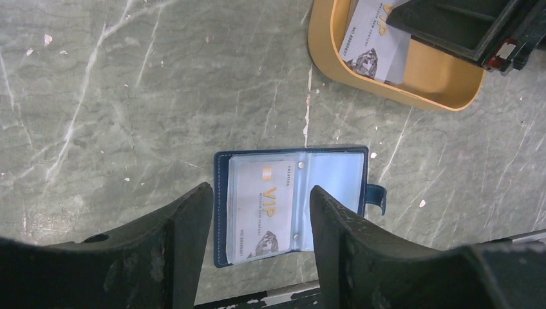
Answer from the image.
Question: Distance from the end of the fingers to the credit card near x=264, y=178, please. Measure in m.
Answer: 0.087

